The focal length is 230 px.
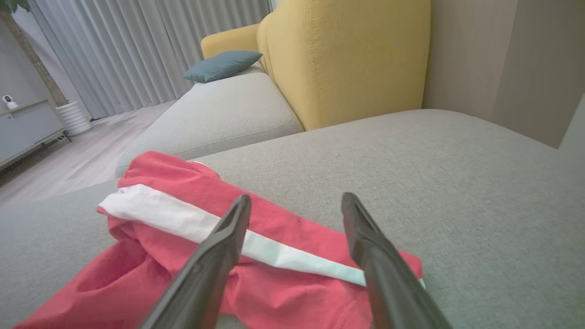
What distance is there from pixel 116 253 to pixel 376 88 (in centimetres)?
57.0

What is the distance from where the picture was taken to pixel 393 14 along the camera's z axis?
1.511 feet

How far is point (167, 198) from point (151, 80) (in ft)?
12.584

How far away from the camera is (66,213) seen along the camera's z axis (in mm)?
348

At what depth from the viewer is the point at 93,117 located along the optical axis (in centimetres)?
328.7

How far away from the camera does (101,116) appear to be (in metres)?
3.304

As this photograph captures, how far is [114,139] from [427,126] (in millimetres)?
2625

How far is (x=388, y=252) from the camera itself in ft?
0.243

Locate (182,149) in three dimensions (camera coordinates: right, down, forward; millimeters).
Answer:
(-301, -91, 610)

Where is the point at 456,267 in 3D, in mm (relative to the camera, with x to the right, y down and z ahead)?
(128, 67, 174)

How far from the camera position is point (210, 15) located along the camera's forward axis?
2.933 meters

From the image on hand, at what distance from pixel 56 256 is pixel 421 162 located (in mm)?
465

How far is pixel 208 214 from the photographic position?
6.99 inches

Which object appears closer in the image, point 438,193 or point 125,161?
point 438,193

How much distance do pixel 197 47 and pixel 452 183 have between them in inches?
146.90

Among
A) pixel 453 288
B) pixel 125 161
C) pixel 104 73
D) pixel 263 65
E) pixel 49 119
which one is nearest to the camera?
pixel 453 288

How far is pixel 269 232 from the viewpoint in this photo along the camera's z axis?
0.597 ft

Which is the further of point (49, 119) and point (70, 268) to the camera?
point (49, 119)

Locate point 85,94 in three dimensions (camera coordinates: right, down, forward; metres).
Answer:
(-2.977, -1.273, 3.122)

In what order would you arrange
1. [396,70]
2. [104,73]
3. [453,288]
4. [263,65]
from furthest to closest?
[104,73] → [263,65] → [396,70] → [453,288]

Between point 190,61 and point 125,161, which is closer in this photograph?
point 125,161

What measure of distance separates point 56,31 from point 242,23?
2400 millimetres

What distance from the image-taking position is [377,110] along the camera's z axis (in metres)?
0.566
